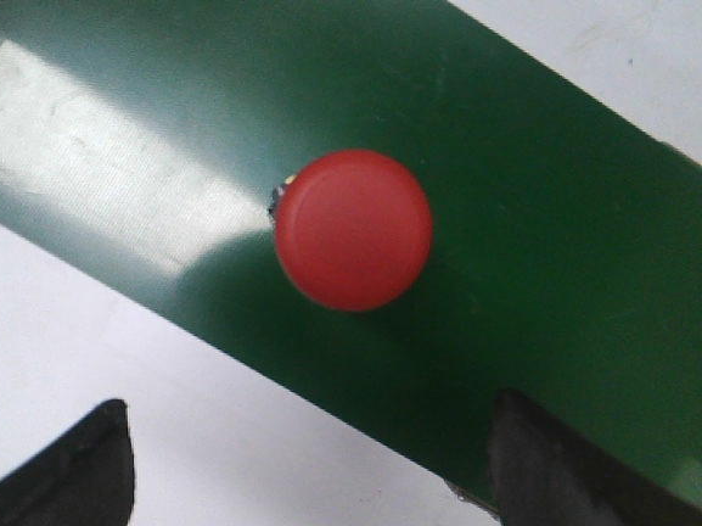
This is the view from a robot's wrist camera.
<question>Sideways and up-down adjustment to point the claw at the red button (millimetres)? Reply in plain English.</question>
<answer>6 mm to the right and 40 mm up in the tool frame.</answer>
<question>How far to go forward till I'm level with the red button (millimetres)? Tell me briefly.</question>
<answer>19 mm or so.</answer>
